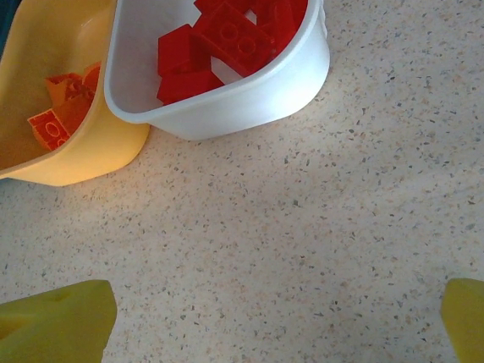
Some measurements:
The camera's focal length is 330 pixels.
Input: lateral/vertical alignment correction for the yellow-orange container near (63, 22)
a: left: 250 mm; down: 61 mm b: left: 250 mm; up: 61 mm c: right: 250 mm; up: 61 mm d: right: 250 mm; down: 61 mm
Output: b
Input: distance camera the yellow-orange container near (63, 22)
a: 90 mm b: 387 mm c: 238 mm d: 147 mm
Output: b
